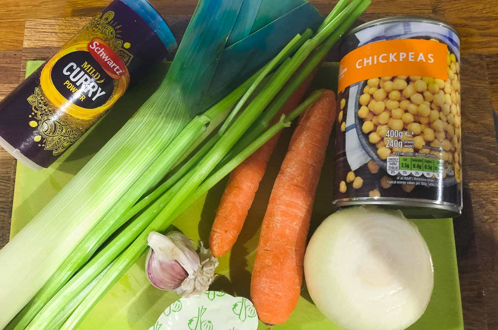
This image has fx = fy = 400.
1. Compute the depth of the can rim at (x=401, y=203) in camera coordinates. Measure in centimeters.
It's 23.8 cm away.
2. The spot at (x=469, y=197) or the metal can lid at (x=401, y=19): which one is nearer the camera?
The metal can lid at (x=401, y=19) is the nearer one.
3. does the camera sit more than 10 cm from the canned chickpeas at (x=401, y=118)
yep
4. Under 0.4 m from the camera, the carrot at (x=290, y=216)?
yep
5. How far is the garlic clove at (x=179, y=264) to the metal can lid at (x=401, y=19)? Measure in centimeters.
I get 21.0 cm.
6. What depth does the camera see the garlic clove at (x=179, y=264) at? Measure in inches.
The camera is 10.5 in from the garlic clove at (x=179, y=264).
